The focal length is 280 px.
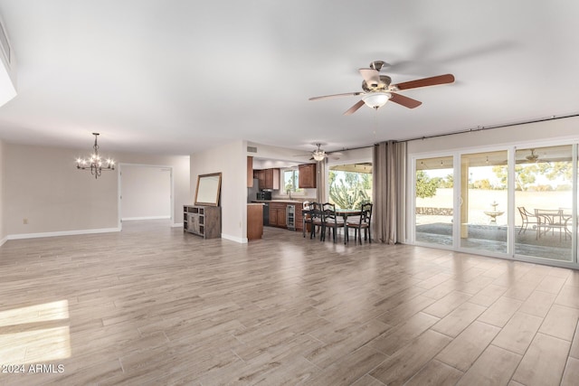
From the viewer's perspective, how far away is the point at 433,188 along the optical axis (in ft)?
20.3

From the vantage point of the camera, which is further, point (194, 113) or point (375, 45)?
point (194, 113)

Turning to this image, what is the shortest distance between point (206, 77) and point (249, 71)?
0.49 m

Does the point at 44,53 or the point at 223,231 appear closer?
the point at 44,53

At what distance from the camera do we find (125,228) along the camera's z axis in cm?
905

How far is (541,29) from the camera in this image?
2.12m

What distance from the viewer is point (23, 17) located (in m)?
1.95

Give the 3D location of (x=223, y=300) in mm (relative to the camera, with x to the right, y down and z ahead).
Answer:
(-720, 1182, 3053)

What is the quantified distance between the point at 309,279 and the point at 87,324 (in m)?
2.45

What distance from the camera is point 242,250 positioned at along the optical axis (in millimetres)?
5652

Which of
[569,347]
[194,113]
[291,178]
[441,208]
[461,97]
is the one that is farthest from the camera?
[291,178]

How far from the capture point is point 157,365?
189cm

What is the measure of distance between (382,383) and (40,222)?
364 inches

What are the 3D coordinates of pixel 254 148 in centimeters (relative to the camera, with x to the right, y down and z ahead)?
(-85, -109, 682)

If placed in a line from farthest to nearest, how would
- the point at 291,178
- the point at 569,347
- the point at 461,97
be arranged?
the point at 291,178
the point at 461,97
the point at 569,347

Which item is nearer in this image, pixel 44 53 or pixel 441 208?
pixel 44 53

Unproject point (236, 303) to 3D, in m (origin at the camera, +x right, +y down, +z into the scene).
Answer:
(-0.57, 1.18, 2.98)

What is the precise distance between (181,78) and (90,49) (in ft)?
2.65

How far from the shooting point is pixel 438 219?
240 inches

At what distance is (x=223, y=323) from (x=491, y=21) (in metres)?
3.24

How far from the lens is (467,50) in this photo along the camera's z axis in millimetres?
2416

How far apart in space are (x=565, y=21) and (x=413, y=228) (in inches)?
194

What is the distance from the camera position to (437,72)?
2.86 metres
